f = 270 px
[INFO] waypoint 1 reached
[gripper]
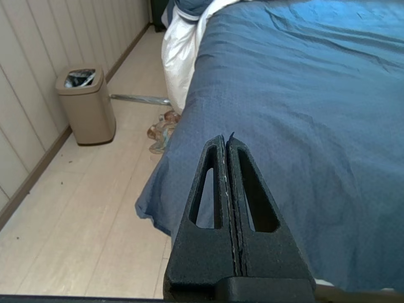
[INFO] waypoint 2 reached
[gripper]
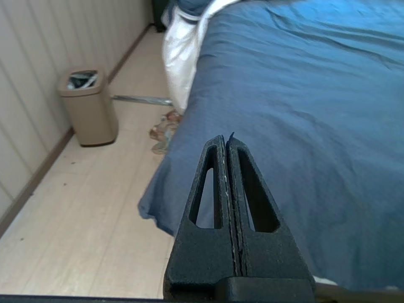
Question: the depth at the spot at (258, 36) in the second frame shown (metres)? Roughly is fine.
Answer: ~0.63 m

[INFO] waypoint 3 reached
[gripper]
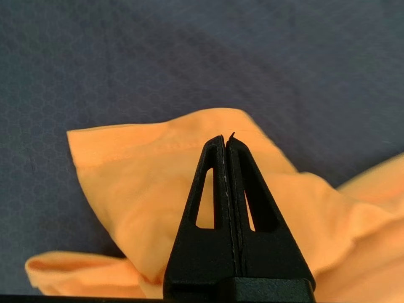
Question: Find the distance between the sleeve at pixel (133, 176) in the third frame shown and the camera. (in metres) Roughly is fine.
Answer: ~0.15 m

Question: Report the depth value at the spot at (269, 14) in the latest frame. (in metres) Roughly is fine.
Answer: ~0.17 m

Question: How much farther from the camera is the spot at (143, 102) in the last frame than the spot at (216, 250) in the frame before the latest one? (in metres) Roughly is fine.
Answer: 0.09 m

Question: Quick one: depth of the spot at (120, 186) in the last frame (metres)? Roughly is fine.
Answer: ~0.14 m

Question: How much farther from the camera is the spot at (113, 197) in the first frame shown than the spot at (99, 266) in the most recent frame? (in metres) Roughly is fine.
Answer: 0.85 m

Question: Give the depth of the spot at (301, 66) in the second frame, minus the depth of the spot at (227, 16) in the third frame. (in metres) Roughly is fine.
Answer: 0.36 m

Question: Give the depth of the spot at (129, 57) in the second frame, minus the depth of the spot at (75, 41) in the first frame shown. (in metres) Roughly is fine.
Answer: 0.55 m

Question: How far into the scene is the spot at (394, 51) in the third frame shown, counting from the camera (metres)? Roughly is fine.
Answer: ~0.18 m

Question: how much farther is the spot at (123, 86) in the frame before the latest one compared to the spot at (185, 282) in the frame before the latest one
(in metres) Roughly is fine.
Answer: ~1.45 m

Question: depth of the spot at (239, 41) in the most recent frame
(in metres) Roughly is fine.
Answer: ~0.17 m

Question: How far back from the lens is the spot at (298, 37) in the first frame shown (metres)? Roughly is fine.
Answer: ~0.64 m

